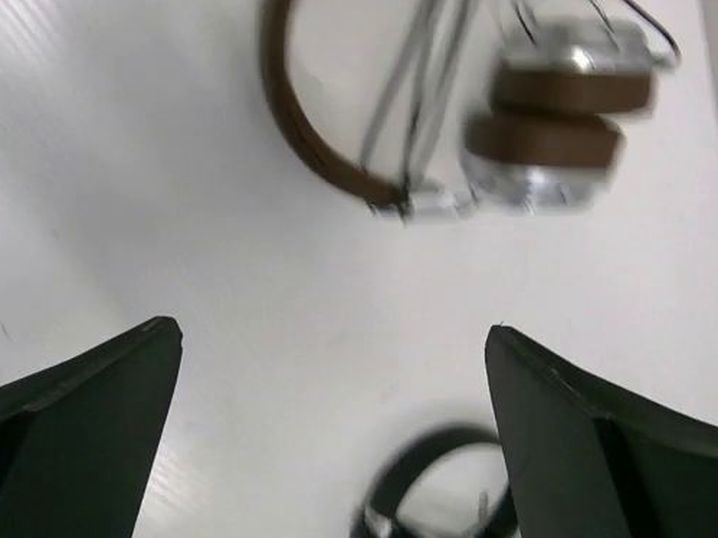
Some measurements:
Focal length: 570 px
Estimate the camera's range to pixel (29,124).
~247 millimeters

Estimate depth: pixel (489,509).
~491 millimeters

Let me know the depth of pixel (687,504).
~60 millimeters

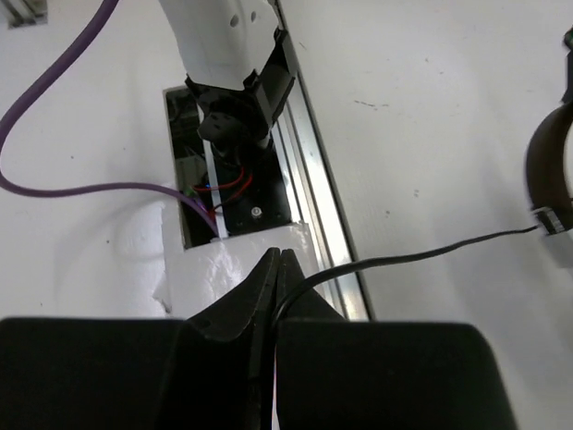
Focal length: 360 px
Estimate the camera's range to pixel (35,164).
~411 millimeters

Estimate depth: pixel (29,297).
~362 millimeters

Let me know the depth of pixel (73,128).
~427 millimeters

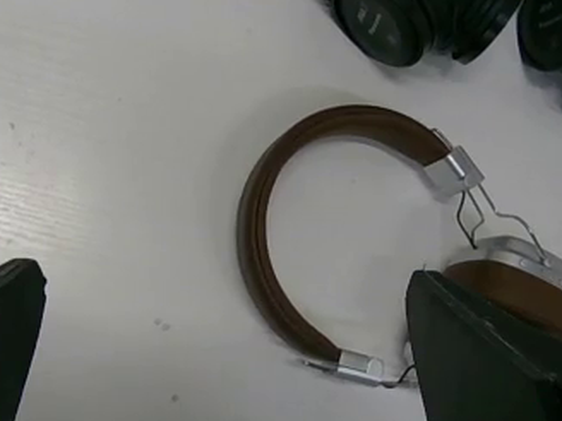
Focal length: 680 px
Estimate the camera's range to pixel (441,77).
~451 millimeters

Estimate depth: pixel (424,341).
~137 millimeters

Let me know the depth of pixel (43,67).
~358 millimeters

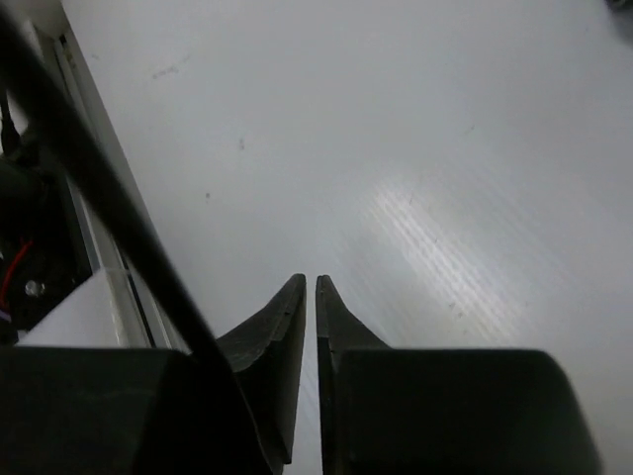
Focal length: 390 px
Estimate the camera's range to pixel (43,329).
~266 millimeters

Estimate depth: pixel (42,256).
~292 millimeters

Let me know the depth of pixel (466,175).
~189 millimeters

